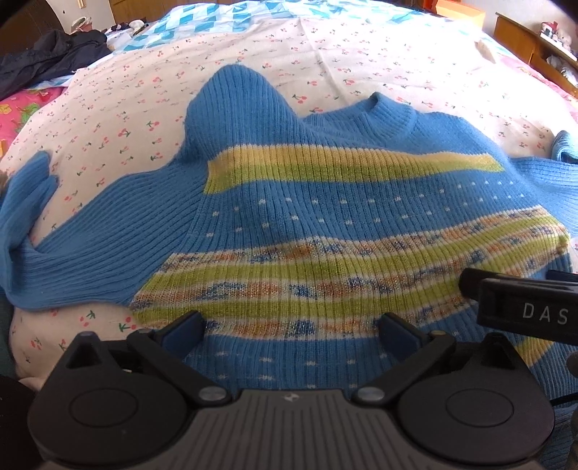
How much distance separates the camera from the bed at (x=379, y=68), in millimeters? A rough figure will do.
306 millimetres
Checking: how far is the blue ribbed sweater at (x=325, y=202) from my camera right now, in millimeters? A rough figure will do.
173 millimetres
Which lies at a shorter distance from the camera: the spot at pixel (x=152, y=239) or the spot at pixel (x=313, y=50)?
the spot at pixel (x=152, y=239)
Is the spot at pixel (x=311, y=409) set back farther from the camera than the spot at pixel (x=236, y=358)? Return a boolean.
false
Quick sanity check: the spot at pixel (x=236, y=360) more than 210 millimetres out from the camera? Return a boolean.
false
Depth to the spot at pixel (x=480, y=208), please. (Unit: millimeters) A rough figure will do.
176 millimetres
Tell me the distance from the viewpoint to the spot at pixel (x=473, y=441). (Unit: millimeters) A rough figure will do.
36 millimetres
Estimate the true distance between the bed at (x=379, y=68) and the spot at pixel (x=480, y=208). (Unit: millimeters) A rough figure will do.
262 millimetres
